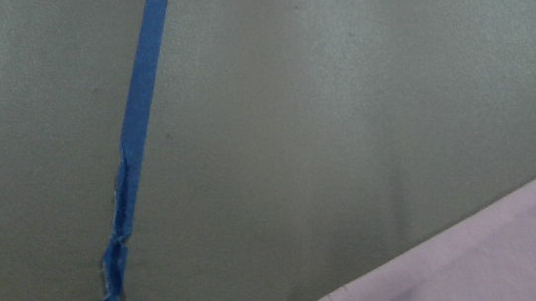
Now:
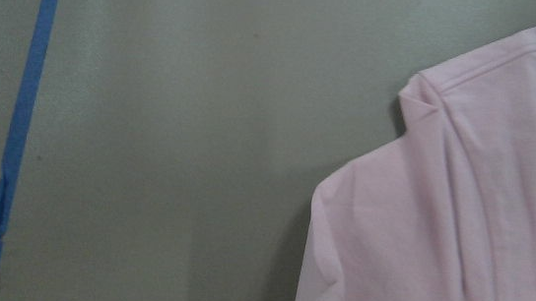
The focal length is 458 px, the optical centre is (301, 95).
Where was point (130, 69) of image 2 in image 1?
[278, 20]
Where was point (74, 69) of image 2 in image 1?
[206, 20]
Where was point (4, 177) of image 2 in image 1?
[124, 161]
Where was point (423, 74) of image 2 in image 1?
out of view
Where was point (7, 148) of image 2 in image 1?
[126, 122]
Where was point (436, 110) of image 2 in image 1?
out of view
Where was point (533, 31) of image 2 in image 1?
out of view
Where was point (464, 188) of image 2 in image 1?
out of view
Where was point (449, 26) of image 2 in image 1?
out of view
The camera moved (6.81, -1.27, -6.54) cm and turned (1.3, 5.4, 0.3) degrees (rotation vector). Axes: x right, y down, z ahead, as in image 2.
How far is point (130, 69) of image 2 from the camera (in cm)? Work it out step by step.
Same point in image 1: (278, 20)
Lens distortion: small
Without the rotation = (278, 20) rotated by (-1.3, -5.4, -0.3) degrees = (234, 30)
Parallax in x = 234 - 130 = 104 px
Pixels from centre = 234 - 301 = -67 px
Depth = (focal length * move right - pixels from centre * move ahead) / parallax = (458 * 6.81 - (-67) * (-6.54)) / 104 = (3118.98 - 438.18) / 104 = 2680.8 / 104 = 25.8 cm
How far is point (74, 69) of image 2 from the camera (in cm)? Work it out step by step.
Same point in image 1: (206, 20)
Lens distortion: small
Without the rotation = (206, 20) rotated by (-1.3, -5.4, -0.3) degrees = (160, 30)
Parallax in x = 160 - 74 = 86 px
Pixels from centre = 160 - 301 = -141 px
Depth = (focal length * move right - pixels from centre * move ahead) / parallax = (458 * 6.81 - (-141) * (-6.54)) / 86 = (3118.98 - 922.14) / 86 = 2196.84 / 86 = 25.5 cm
